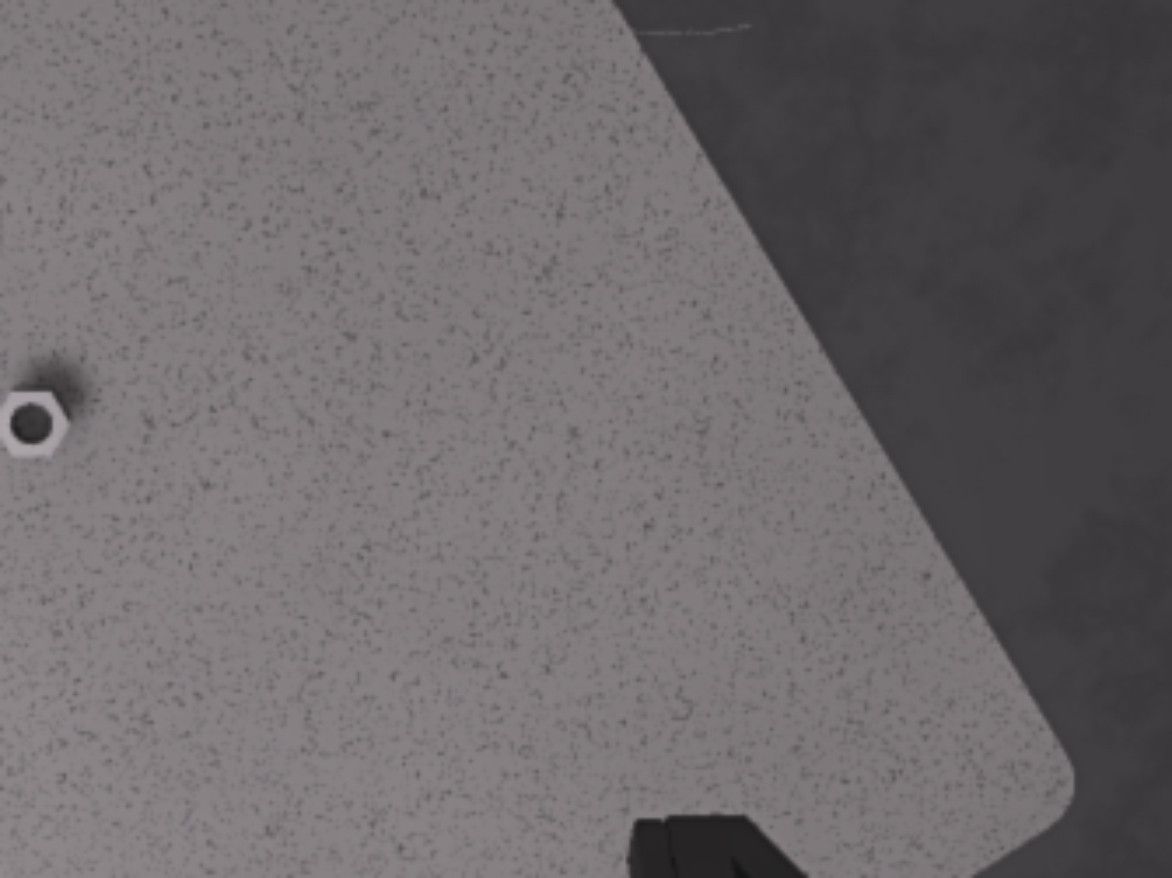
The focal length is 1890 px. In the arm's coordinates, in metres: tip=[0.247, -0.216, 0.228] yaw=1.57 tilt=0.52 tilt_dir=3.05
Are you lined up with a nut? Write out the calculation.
Nut: at (15, 435)
Spot straight below the gripper: (249, 300)
Offset right in the picture ≈ -0.045 m
Offset up in the picture ≈ -0.026 m
Picture right, in the arm's axes = (cos(yaw), sin(yaw)) = (cos(1.57), sin(1.57)) = (0.001, 1.000)
Picture up, in the arm's axes = (-sin(yaw), cos(yaw)) = (-1.000, 0.001)
Move = offset right × picture right + offset up × picture up = -0.045 × (0.001, 1.000) + (-0.026) × (-1.000, 0.001) = (0.026, -0.045) m
Goal = tip + move = (0.247, -0.216) + (0.026, -0.045) = (0.273, -0.261) m
Length of the move = √(0.026² + (-0.045)²) = 0.052 m
Lined up (within 0.02 m)? 0.052 ≥ 0.02, so no
